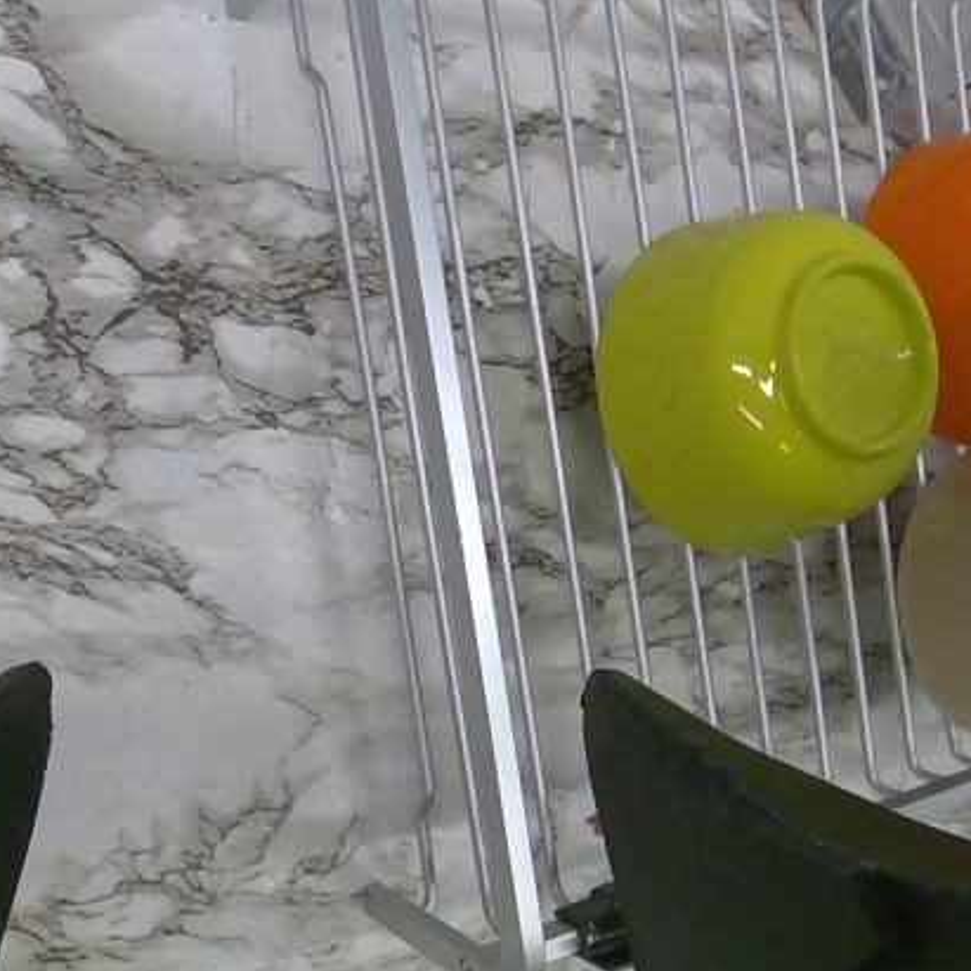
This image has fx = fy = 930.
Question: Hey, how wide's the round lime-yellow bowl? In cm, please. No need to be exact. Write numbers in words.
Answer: ten centimetres

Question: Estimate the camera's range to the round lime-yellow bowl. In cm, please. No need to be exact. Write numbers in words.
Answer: twenty-six centimetres

